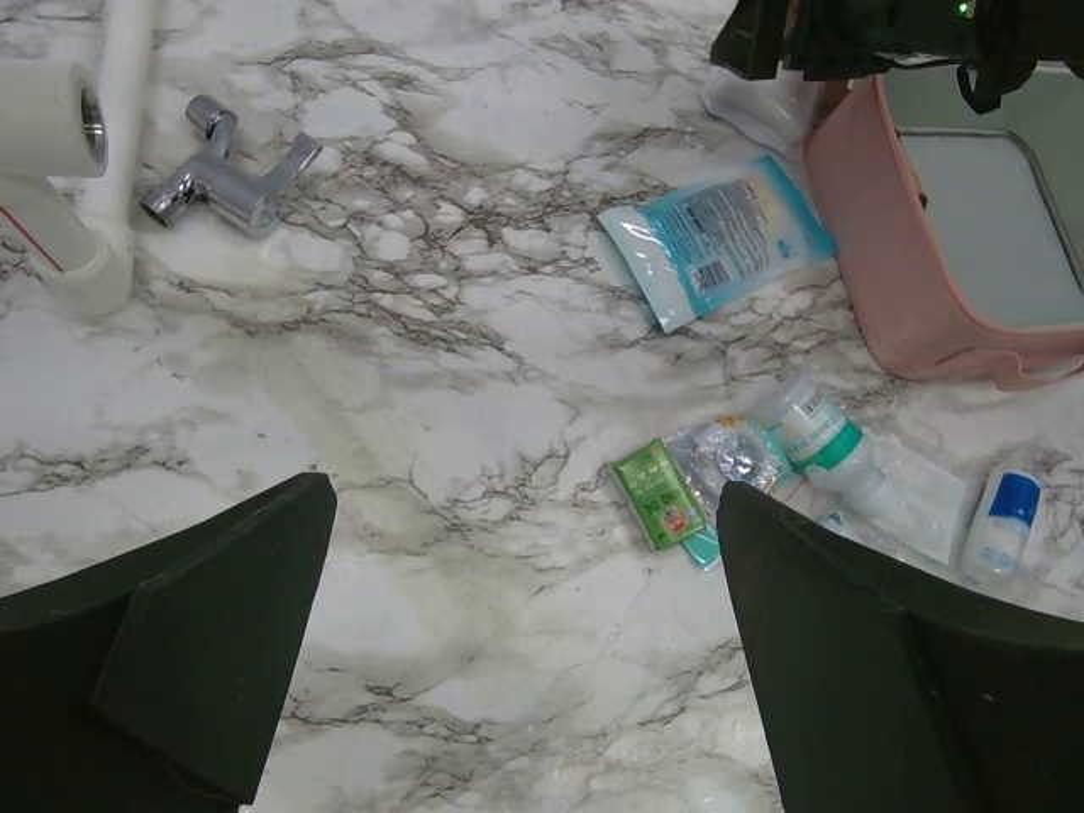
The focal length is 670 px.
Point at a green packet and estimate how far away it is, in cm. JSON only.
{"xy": [656, 492], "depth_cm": 39.0}
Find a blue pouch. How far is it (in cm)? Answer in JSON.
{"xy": [717, 237], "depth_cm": 46.2}
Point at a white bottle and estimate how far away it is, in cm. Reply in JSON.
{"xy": [1000, 534], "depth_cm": 44.1}
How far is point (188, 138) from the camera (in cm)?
39.7
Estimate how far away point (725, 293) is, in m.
0.454
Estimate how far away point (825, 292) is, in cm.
49.6
